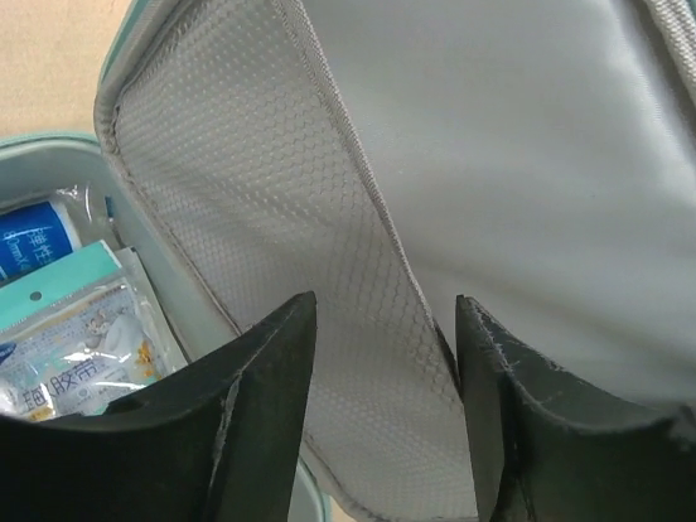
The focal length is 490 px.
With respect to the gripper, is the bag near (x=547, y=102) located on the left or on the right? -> right
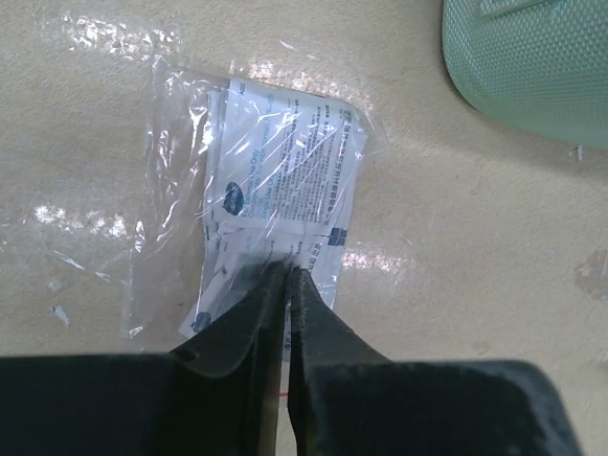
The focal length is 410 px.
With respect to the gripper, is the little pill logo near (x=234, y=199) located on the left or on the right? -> left
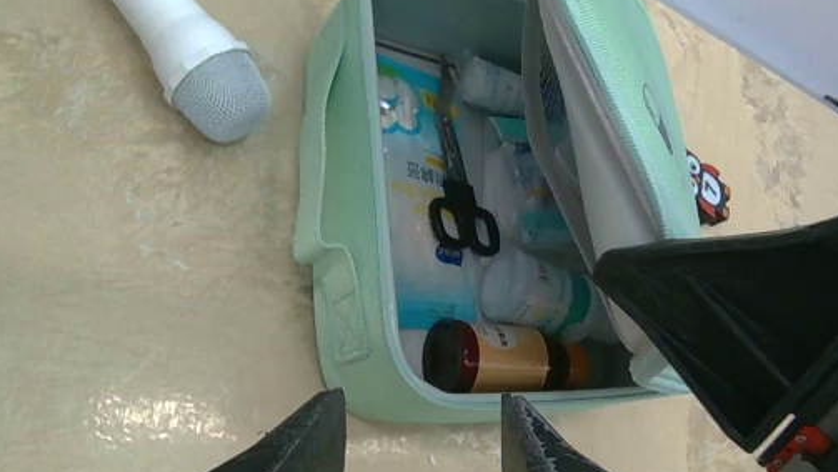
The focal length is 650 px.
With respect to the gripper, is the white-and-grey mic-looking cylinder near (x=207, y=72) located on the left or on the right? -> left
